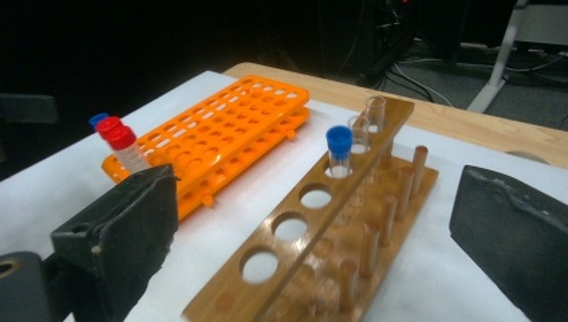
(1) From the camera's view, to catch the blue-capped tube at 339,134 before it topples sideways into the red cap at 121,137, put the support on its right or left side?
Solution: left
(2) If a vertical line is drawn on the image halfway between the blue-capped tube and the red cap at 121,137, is the blue-capped tube to its left or right?
Solution: right
